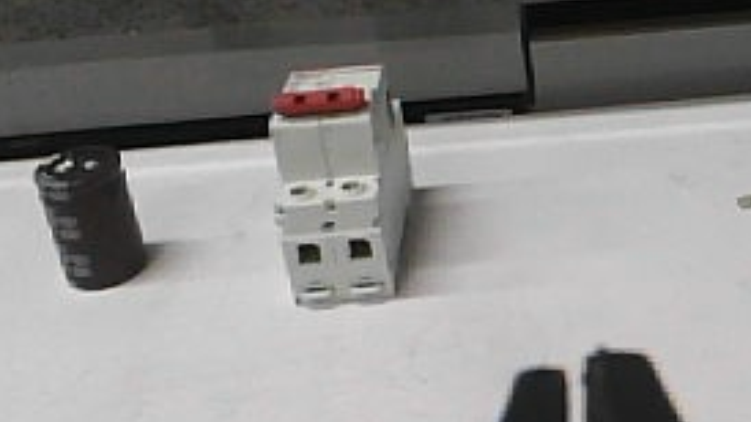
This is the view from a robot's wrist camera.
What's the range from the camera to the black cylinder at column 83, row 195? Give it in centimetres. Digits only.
48.4
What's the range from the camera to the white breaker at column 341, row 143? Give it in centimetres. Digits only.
46.5
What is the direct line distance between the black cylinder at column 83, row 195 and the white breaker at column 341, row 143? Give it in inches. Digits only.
3.9
